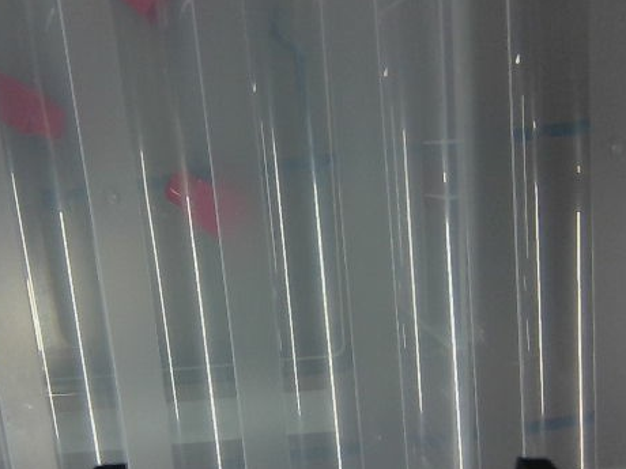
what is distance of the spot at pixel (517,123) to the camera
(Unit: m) 0.310 m
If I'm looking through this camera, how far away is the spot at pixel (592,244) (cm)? 32.0 cm
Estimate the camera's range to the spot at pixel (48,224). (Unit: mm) 304 mm
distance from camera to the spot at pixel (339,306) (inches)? 12.7 in
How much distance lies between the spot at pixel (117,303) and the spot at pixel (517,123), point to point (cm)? 21.7 cm
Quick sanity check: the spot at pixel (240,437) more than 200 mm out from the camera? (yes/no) Yes
